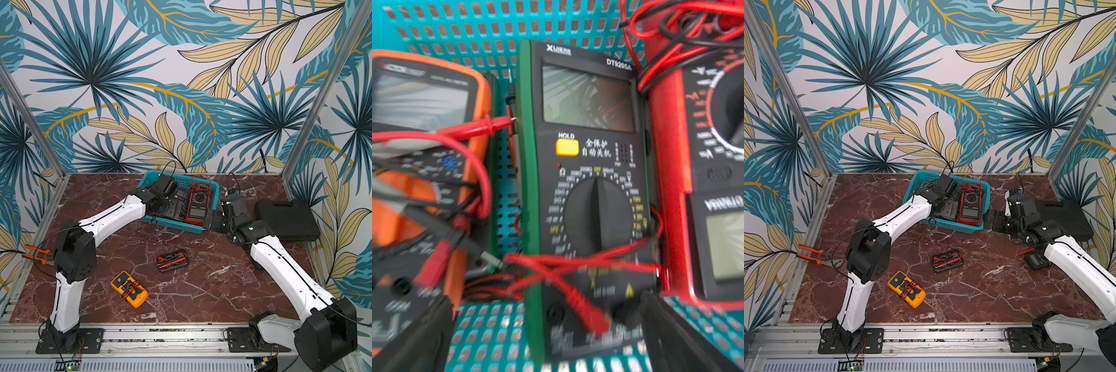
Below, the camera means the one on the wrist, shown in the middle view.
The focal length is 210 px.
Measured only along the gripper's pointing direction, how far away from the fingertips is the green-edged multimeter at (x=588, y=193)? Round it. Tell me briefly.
The approach depth from the fingertips to the green-edged multimeter at (x=588, y=193) is about 0.04 m.
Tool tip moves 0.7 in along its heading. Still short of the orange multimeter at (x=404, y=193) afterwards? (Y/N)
Y.
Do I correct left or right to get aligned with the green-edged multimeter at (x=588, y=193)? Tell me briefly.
Compared with the jaws, the green-edged multimeter at (x=588, y=193) is off to the right.
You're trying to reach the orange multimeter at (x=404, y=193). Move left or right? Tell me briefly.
To grasp the orange multimeter at (x=404, y=193), the jaws have to slide left.
